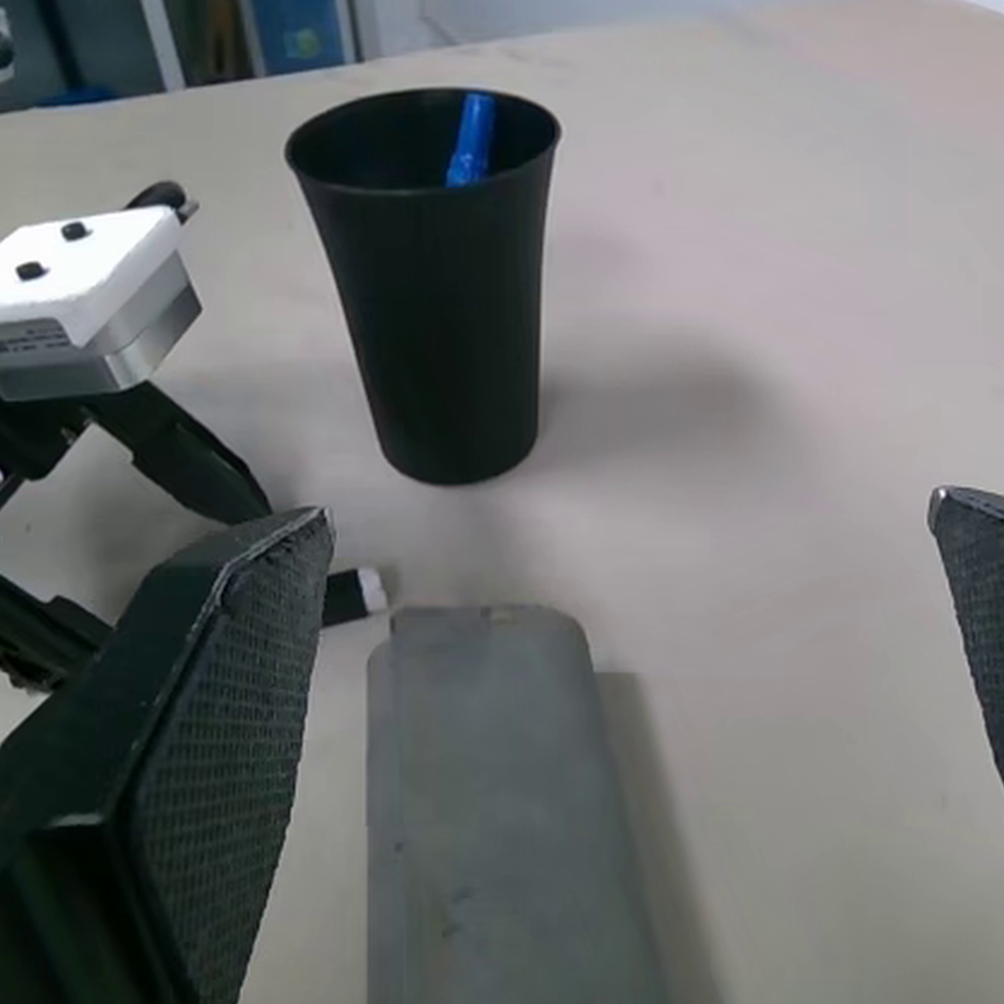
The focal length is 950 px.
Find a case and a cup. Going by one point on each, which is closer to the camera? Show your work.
Case: pixel (495, 817), depth ≈ 20.0 cm
Cup: pixel (428, 289), depth ≈ 27.8 cm
Compare the depths: 20.0 < 27.8
Closer to the camera: case
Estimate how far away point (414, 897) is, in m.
0.188
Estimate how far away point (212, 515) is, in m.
0.291
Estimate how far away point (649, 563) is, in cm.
29.9
